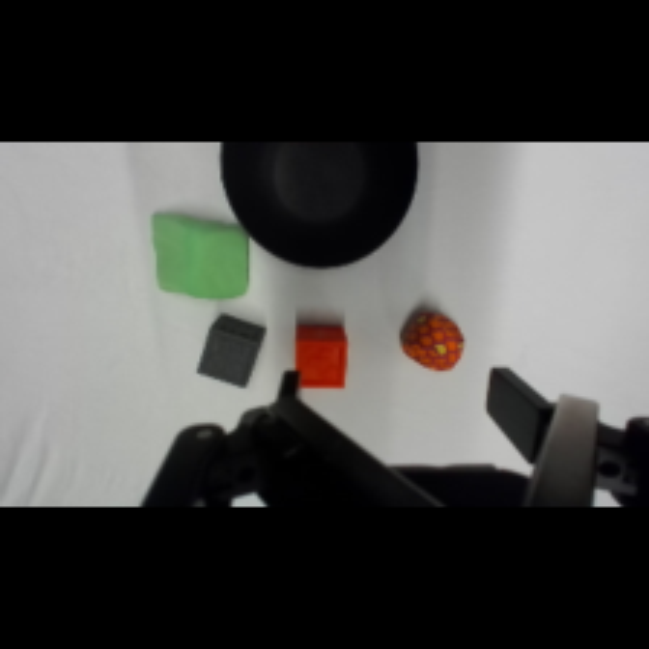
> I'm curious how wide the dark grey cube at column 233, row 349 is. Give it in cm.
Around 5.4 cm.
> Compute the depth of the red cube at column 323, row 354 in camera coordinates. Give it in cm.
Around 38.0 cm.
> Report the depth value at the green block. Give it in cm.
Around 34.7 cm.
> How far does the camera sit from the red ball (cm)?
Around 36.9 cm.
